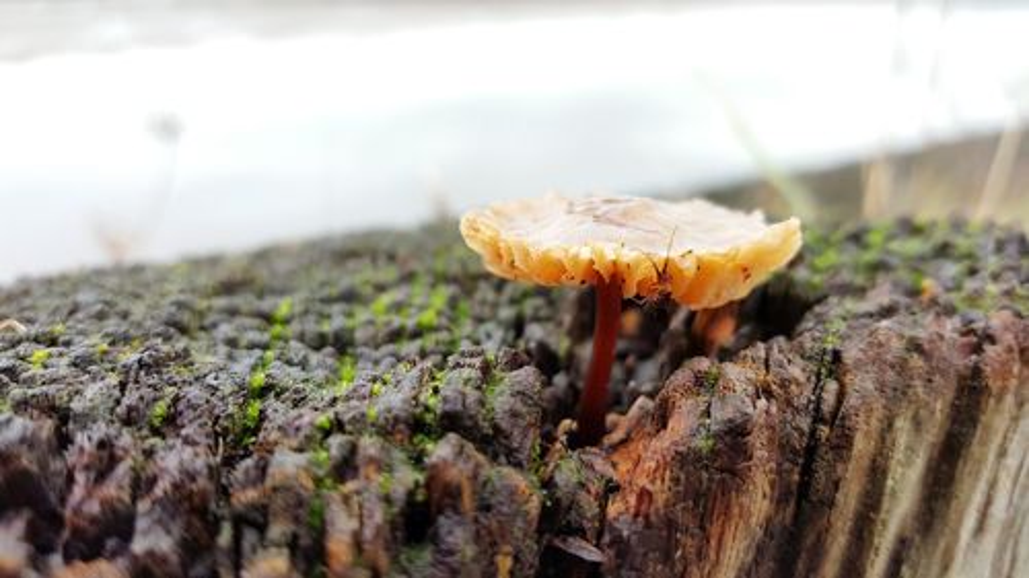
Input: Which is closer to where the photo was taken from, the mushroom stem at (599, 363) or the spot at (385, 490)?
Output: The spot at (385, 490), it seems.
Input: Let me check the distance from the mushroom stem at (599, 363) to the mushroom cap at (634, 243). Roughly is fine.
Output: Roughly 12 millimetres in a straight line.
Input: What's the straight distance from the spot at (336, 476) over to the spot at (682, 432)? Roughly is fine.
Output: Roughly 29 millimetres.
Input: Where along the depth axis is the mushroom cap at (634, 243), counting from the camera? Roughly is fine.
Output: About 127 millimetres.
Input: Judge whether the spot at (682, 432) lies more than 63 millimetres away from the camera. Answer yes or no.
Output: Yes.
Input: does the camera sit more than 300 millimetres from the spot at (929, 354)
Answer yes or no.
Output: No.
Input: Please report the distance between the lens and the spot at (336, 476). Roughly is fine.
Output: 111 millimetres, roughly.
